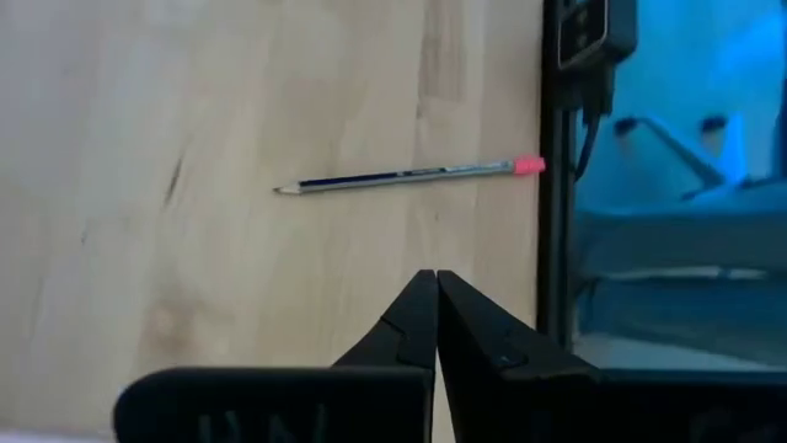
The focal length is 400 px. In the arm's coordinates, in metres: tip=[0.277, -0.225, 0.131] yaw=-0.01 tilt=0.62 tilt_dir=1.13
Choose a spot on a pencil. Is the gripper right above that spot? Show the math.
Pencil: at (525, 165)
Where the gripper would land: (349, 303)
Gap right in the picture ≈ 0.118 m
Gap up in the picture ≈ 0.093 m
Picture right, in the arm's axes = (cos(yaw), sin(yaw)) = (cos(-0.01), sin(-0.01)) = (1.000, -0.010)
Picture up, in the arm's axes = (-sin(yaw), cos(yaw)) = (0.010, 1.000)
Move = gap right × picture right + gap up × picture up = 0.118 × (1.000, -0.010) + 0.093 × (0.010, 1.000) = (0.119, 0.092) m
Target = tip + move = (0.277, -0.225) + (0.119, 0.092) = (0.396, -0.133) m
Distance to move = √(0.119² + 0.092²) = 0.150 m
Lined up (within 0.02 m)? 0.150 ≥ 0.02, so no
